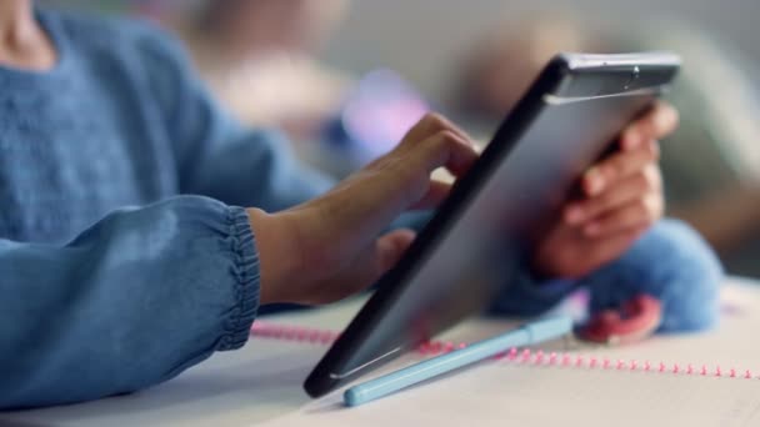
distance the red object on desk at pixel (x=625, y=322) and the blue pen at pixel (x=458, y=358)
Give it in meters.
0.14 meters
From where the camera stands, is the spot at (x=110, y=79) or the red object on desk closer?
the red object on desk
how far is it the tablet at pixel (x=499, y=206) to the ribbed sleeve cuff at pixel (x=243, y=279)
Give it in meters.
0.14 meters
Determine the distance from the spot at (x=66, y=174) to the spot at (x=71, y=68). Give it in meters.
0.09 meters
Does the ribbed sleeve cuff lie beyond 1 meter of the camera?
no
